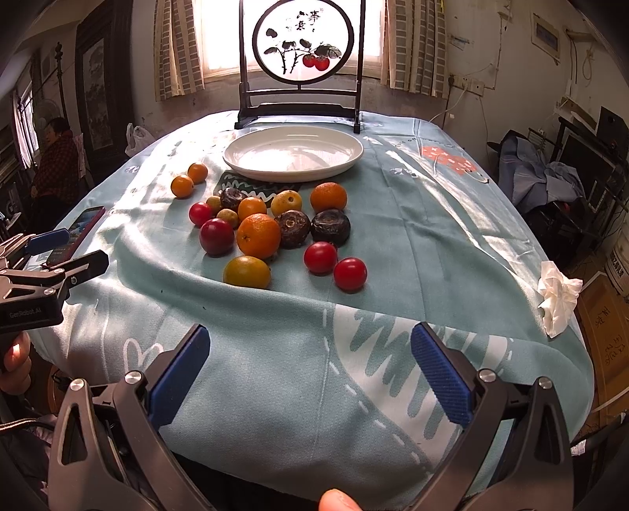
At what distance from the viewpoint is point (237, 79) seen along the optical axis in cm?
105.5

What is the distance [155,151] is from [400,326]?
0.667 m

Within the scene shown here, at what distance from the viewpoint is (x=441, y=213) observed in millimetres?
287

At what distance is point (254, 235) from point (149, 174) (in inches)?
15.25

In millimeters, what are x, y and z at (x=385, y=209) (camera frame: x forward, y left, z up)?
(313, -100, 63)

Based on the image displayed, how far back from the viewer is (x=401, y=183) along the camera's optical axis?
13.67 inches

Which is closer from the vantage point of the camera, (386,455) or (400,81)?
(386,455)

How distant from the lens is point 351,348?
0.160 m

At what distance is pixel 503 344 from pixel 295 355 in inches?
6.72

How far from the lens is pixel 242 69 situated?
53.9 centimetres

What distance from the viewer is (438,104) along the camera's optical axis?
0.979 metres

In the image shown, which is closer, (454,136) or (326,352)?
(326,352)

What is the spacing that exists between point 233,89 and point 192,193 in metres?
1.159

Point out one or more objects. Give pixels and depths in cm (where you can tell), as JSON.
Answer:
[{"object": "yellow-green citrus", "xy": [247, 272], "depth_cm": 20.1}, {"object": "empty white plate", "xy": [293, 171]}, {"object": "dark red plum", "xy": [216, 237], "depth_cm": 23.6}, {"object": "crumpled tissue", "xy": [558, 295]}, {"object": "person", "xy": [55, 157]}]

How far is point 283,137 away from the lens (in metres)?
0.491

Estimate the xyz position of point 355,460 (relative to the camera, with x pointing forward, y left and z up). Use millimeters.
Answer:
(107, -27, -125)

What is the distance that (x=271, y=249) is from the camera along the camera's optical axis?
0.760 feet
